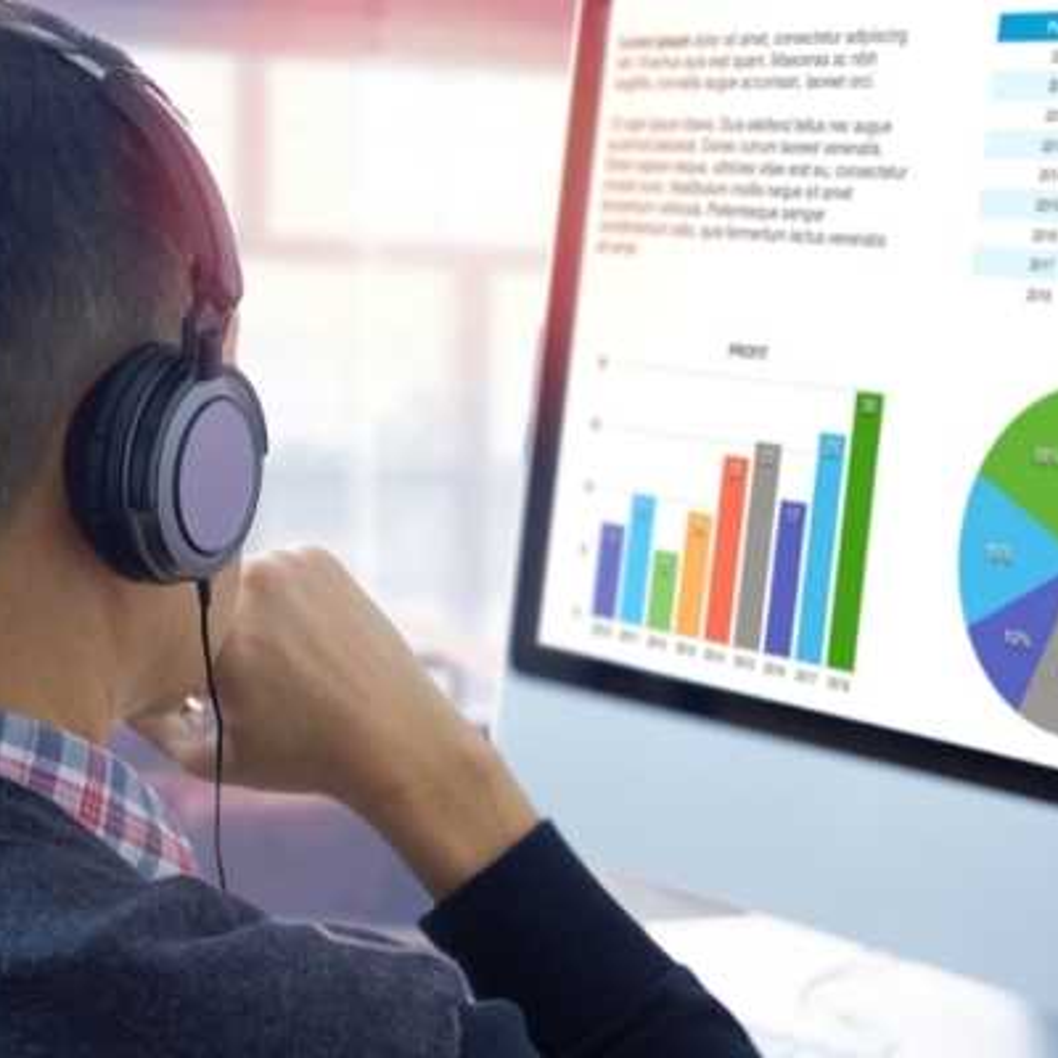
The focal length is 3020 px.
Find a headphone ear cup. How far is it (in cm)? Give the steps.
Pixel: (117, 458)
Opposite edges: (107, 562), (133, 353)
Size in pixels = sqrt((133 - 107)^2 + (562 - 353)^2) = 211 px
Real size ≈ 7.1 cm
Distance = focal length * real size / size in pixels = 3020 * 7.1 / 211 = 101.6 cm
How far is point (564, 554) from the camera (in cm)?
147.2
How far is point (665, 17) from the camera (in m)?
1.44
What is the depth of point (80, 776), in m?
1.03
